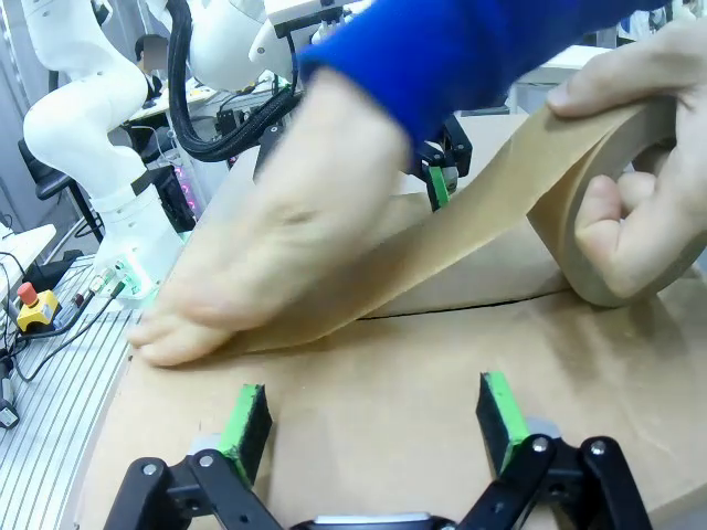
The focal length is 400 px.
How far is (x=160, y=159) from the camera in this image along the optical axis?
6.604 feet

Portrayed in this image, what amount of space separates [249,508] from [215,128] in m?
2.301

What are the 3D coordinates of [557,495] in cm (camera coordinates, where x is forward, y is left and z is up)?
(8.6, -5.5, -5.9)

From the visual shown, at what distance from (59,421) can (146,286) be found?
277 mm

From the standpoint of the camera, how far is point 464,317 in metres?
0.195

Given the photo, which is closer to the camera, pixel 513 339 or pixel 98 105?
pixel 513 339

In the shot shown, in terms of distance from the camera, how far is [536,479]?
7.9 cm

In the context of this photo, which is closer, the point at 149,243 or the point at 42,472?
the point at 42,472

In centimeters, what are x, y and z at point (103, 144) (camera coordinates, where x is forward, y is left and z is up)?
(48.5, 36.8, 19.1)

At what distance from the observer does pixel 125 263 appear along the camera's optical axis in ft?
1.978

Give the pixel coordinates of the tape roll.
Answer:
(560, 212)

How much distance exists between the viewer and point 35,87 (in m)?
2.025

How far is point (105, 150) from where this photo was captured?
49.2cm

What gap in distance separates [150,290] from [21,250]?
1.394 feet

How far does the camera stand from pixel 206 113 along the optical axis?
1.982 meters

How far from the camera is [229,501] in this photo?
3.23 inches

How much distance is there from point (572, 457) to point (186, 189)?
241.8cm

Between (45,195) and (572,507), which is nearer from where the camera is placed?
(572,507)
